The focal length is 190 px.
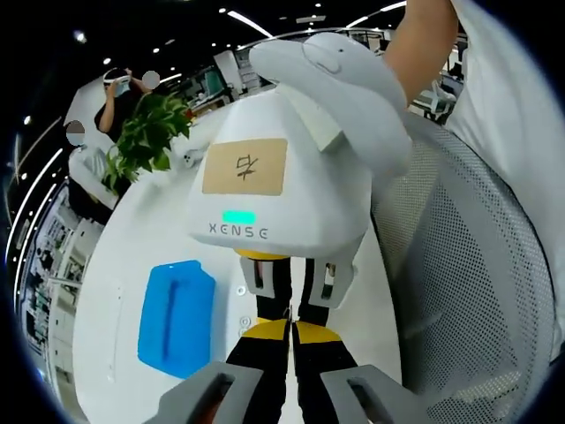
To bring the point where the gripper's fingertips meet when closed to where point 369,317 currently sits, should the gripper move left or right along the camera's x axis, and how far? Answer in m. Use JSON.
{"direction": "right", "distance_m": 0.089}

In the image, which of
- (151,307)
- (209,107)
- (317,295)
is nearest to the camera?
(317,295)

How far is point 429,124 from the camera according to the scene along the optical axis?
0.553 feet

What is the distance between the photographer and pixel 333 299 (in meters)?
0.119

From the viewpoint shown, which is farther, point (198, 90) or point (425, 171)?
point (198, 90)

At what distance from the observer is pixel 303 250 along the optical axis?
0.047 metres

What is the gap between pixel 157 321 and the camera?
22.4cm

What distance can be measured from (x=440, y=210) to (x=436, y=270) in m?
0.074

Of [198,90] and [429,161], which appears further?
[198,90]

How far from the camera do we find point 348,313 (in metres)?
0.205

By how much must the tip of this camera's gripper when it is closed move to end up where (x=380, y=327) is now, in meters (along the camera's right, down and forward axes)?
(0.102, 0.058, 0.067)

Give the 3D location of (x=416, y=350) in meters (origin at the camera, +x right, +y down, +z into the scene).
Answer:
(0.155, 0.152, 0.159)

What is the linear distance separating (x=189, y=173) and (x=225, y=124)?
2.058 feet

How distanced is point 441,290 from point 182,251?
0.439 m

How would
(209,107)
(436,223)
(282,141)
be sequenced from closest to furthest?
(282,141)
(436,223)
(209,107)

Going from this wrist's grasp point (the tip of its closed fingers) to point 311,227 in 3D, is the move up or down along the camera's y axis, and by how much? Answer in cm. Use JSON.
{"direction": "up", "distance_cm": 5.9}

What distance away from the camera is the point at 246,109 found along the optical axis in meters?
0.044

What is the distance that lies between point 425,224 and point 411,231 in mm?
25

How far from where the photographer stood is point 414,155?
0.205 m

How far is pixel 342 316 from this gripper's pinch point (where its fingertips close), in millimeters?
115

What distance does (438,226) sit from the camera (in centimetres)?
17.9

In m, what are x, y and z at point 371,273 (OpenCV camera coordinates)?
(0.103, 0.058, 0.226)

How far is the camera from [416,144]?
197mm

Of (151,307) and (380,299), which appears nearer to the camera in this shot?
(380,299)

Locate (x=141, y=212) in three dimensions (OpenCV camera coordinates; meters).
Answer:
(-0.548, -0.063, 0.510)

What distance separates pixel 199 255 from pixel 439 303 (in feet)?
1.258

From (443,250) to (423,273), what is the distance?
0.042 meters
